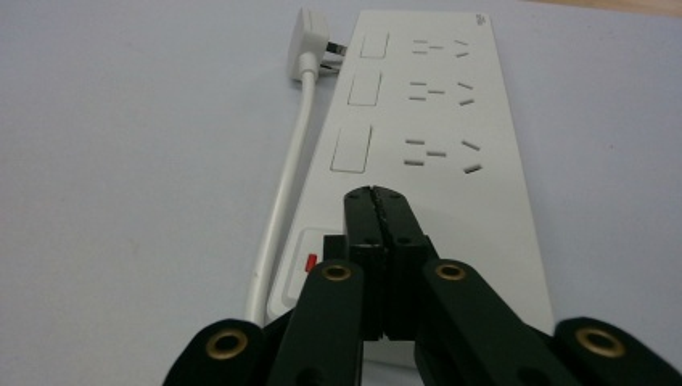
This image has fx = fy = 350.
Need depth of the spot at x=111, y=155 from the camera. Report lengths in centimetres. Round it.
19 centimetres

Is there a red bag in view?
No

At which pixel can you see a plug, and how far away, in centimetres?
x=311, y=37, 20 centimetres

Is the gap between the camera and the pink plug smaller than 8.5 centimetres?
No pink plug in this image

